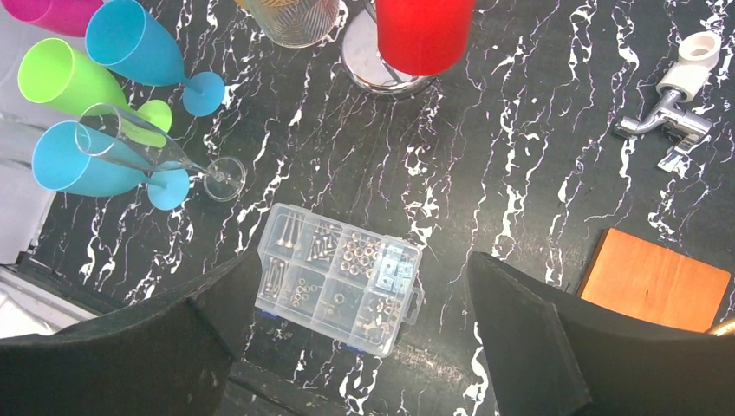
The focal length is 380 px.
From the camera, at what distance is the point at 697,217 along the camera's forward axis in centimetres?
41.6

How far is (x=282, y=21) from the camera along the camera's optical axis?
0.268 metres

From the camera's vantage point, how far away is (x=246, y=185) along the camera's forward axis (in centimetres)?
55.0

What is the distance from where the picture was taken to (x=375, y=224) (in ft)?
1.635

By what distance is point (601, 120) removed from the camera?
0.454 meters

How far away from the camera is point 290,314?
18.21 inches

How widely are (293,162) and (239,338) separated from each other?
1.419 ft

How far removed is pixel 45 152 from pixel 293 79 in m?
0.321

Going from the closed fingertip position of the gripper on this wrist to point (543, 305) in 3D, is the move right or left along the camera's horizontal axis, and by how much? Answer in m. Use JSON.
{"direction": "right", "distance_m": 0.043}

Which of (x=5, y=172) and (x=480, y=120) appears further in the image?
(x=5, y=172)

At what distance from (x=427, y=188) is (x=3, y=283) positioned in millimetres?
724

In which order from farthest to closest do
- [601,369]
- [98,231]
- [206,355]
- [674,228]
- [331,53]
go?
1. [98,231]
2. [331,53]
3. [674,228]
4. [206,355]
5. [601,369]

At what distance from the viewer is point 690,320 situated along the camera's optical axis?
38.6cm

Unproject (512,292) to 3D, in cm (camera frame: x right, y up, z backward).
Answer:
(4.0, -2.2, -10.2)

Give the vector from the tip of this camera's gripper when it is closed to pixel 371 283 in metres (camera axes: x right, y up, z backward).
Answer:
(0.006, -0.068, -0.304)

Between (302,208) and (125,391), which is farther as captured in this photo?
(302,208)

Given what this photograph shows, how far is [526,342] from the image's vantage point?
3.71 inches

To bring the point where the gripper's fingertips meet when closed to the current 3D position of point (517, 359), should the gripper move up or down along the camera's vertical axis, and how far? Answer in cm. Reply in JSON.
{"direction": "down", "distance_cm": 2.1}

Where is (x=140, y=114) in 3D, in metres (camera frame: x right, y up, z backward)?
(-0.355, 0.151, -0.582)

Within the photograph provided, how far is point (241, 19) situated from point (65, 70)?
254mm

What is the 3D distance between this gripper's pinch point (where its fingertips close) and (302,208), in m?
0.346

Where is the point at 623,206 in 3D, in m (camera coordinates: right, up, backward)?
(0.298, 0.006, -0.434)

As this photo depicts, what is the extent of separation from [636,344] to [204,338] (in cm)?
9.5

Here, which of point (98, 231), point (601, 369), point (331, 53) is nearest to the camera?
point (601, 369)

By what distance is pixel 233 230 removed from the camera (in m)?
0.544

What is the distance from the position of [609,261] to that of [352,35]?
435 millimetres

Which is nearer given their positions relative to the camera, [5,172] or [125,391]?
[125,391]
